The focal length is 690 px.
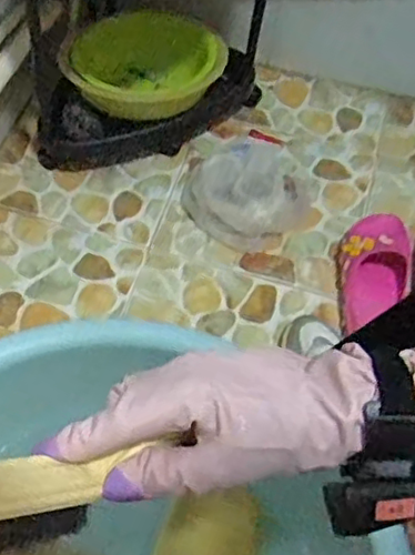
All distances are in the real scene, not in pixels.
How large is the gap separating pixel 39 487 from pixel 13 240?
699 mm

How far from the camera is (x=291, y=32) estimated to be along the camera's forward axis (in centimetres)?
111.3

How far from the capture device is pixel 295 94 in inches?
47.95

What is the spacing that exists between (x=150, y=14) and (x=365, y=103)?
38.6 centimetres

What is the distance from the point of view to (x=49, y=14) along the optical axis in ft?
2.787

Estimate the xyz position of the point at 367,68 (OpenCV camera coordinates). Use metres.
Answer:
(0.261, -0.343, 1.150)

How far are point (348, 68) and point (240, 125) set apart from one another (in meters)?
0.204

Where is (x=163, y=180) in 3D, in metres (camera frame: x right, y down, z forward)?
(-0.071, -0.156, 1.101)

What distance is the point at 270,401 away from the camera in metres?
0.383

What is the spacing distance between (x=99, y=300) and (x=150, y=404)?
0.639 meters

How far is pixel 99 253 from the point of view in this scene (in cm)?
102.3

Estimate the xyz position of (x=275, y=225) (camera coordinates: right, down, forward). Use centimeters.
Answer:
(10.0, -7.6, 102.6)

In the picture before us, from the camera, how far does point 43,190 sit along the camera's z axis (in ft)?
3.537

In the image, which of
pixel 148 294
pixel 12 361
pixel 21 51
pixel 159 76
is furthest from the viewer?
pixel 159 76

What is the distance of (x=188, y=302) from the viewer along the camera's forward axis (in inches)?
38.34

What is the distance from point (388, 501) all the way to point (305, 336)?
1.599ft

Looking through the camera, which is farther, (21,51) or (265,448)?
(21,51)

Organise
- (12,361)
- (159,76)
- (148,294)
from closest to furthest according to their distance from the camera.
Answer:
(12,361), (148,294), (159,76)

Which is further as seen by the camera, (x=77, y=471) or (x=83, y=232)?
(x=83, y=232)

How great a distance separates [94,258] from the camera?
1.012 metres

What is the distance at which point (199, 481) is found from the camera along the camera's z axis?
36.2 cm

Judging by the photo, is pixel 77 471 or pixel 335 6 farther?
pixel 335 6

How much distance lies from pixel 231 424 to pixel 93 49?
2.824 feet
